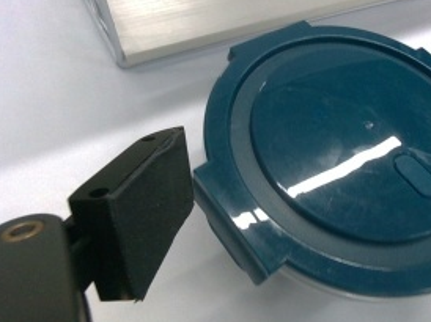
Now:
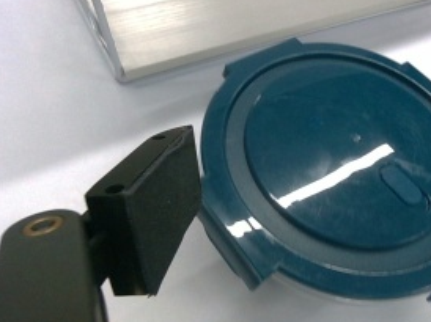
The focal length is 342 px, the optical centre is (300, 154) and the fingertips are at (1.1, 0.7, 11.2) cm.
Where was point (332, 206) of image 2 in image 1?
[343, 197]
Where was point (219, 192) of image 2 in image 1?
[223, 180]
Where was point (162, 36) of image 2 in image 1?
[165, 20]
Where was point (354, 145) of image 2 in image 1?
[367, 133]
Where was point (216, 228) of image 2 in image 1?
[220, 219]
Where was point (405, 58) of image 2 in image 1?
[418, 45]
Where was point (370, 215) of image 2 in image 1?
[384, 207]
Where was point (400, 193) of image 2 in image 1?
[415, 184]
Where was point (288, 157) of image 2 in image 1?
[297, 145]
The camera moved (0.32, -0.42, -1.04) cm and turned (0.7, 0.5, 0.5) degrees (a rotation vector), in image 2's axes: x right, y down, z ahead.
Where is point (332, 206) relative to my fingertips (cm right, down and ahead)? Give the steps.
In image 1: (343, 197)
Lens distortion: small
Without the rotation = (343, 197) rotated by (-0.7, -0.5, -0.5) degrees = (340, 201)
Parallax in x = 340 - 332 = 8 px, too small to triangulate
Depth by eye: about 14.7 cm
Right of the camera = (x - centre x) * depth / focal length = (332 - 300) * 14.7 / 342 = 1.4 cm
Down from the camera = (y - centre y) * depth / focal length = (206 - 154) * 14.7 / 342 = 2.2 cm
From the fingertips = (right, down, depth) - fingertips = (1.4, 2.2, 14.7) - (1.1, 0.7, 11.2) = (0.3, 1.5, 3.5) cm
If I closed now, would that point be between the fingertips? no
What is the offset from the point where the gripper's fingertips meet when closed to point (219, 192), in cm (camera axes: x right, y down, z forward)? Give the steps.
In image 1: (223, 180)
Lens distortion: small
Without the rotation = (223, 180) rotated by (-0.7, -0.5, -0.5) degrees = (220, 185)
Parallax in y = 185 - 192 = -7 px, too small to triangulate
Depth by eye: about 13.9 cm
Right of the camera = (x - centre x) * depth / focal length = (219 - 300) * 13.9 / 342 = -3.3 cm
Down from the camera = (y - centre y) * depth / focal length = (192 - 154) * 13.9 / 342 = 1.5 cm
From the fingertips = (right, down, depth) - fingertips = (-3.3, 1.5, 13.9) - (1.1, 0.7, 11.2) = (-4.4, 0.8, 2.7) cm
If I closed now, would that point be between the fingertips? no
